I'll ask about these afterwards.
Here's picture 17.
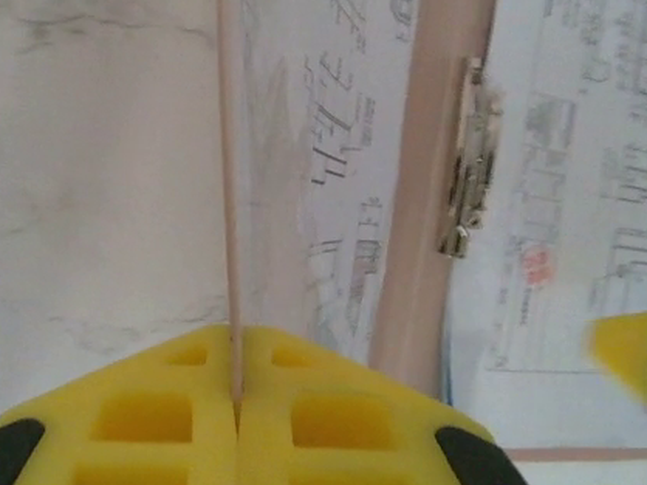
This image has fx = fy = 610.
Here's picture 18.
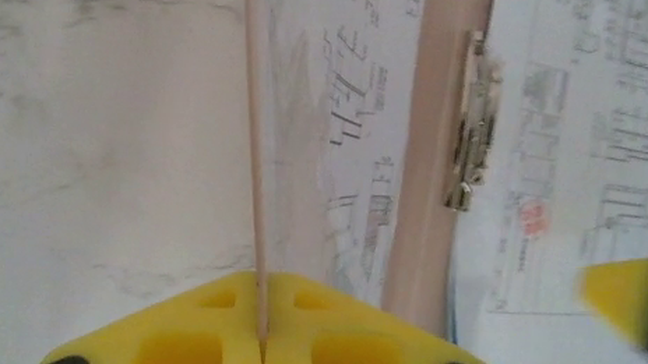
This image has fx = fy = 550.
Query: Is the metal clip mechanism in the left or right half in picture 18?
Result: right
